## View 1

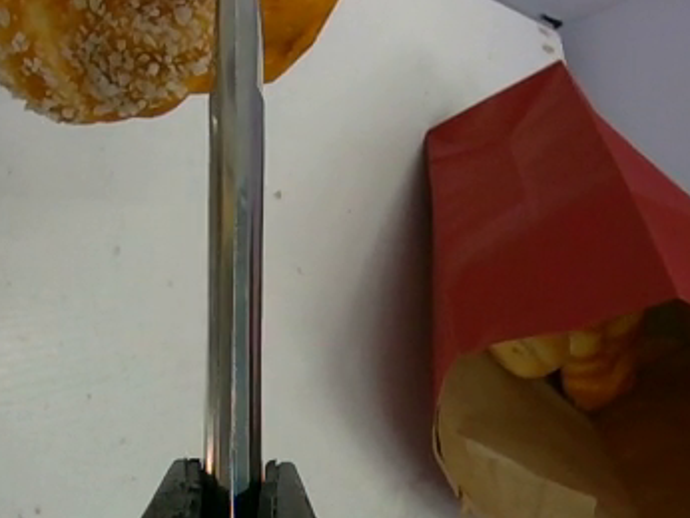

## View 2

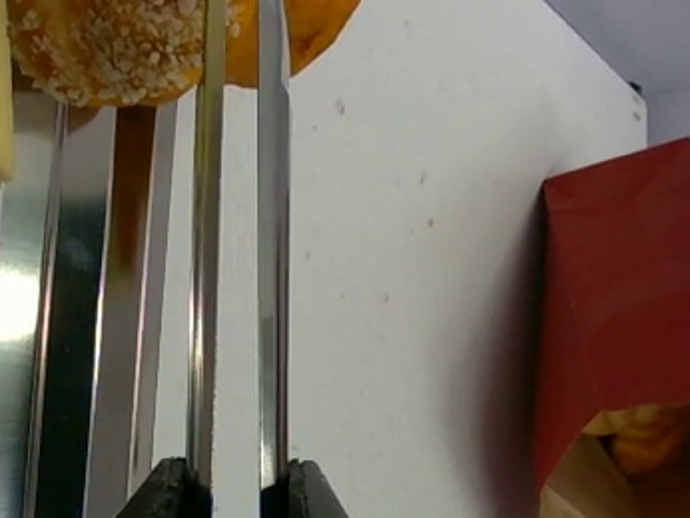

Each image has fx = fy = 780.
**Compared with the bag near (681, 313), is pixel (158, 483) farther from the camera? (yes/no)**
no

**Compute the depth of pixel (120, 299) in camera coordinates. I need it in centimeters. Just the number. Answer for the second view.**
27.1

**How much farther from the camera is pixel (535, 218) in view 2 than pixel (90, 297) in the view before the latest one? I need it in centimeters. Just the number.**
27.1

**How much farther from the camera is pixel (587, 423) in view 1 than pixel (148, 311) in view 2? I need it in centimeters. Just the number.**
42.6

